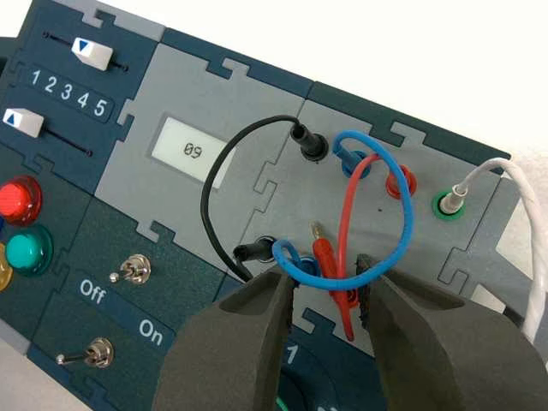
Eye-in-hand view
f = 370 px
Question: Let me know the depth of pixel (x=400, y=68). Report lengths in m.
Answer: 0.25

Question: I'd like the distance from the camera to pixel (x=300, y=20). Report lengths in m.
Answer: 0.27

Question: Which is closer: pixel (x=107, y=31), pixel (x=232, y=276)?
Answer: pixel (x=232, y=276)

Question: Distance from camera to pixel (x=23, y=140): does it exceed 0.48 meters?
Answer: Nope

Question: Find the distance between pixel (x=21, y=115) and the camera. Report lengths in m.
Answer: 0.23

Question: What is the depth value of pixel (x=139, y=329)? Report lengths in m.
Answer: 0.21

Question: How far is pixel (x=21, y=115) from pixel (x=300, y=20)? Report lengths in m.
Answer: 0.20

